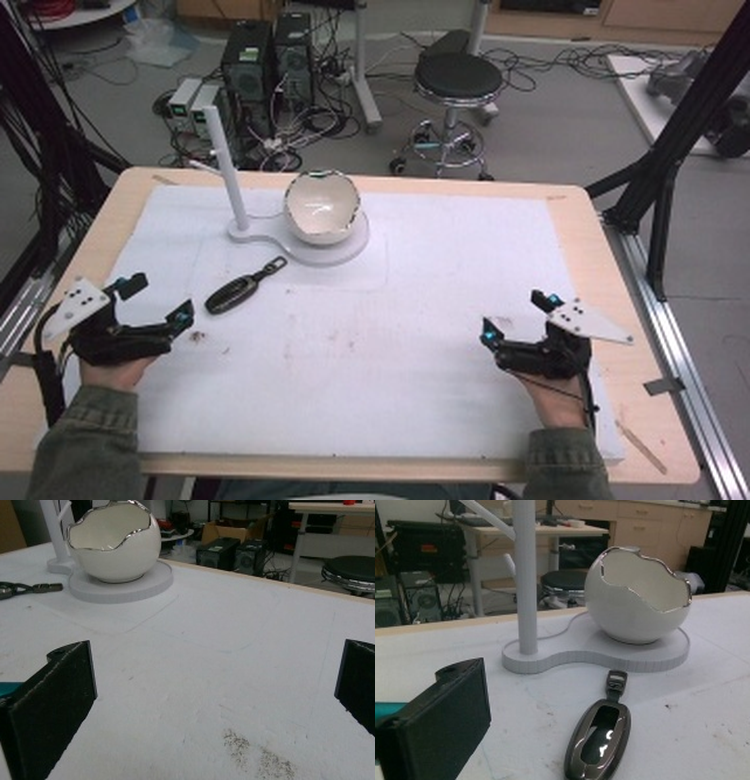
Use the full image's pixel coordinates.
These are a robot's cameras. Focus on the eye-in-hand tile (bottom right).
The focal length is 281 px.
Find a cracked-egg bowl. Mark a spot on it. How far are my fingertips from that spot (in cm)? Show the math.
Where the fingertips would meet: pixel (619, 670), depth ≈ 11.2 cm
Cracked-egg bowl: pixel (639, 602), depth ≈ 30.1 cm
Forward = object depth - fingertip depth = 30.1 - 11.2 = 18.9 cm
Right of the fingertips ≈ 4.0 cm
Down from the fingertips ≈ -6.2 cm
Straight-line distance = √(forward² + right² + down²) = √(18.9² + 4.0² + (-6.2)²) = 20.3 cm
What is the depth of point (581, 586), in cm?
137.7
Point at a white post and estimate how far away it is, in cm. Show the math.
Location: (524, 577)
Opposite edges: (515, 578), (535, 577)
Size in pixels = √((535 - 515)² + (578 - 577)²) = 20 px
Actual size ≈ 2.0 cm
Depth = focal length · actual size / size in pixels = 281 · 2.0 / 20 = 28.1 cm
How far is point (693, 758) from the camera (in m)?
0.217
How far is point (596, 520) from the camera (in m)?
2.643
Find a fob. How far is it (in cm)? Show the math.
Location: (598, 744)
Opposite edges: (579, 722), (626, 742)
Size in pixels = √((626 - 579)² + (742 - 722)²) = 51 px
Actual size ≈ 4.0 cm
Depth = focal length · actual size / size in pixels = 281 · 4.0 / 51 = 22.0 cm
